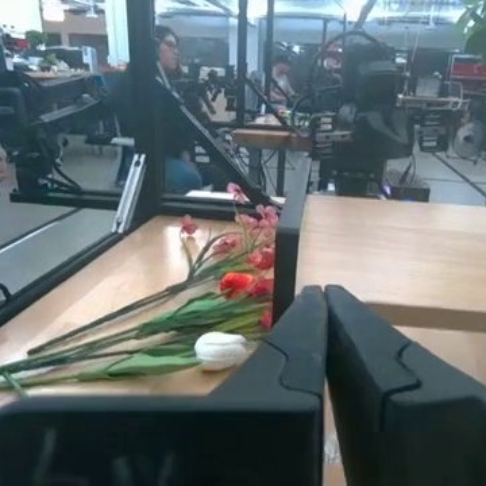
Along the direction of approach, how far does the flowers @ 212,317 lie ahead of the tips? 28.7 cm more.
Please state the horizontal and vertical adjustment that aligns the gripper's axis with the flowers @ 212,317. Move the gripper 7.6 cm left and 17.1 cm down.
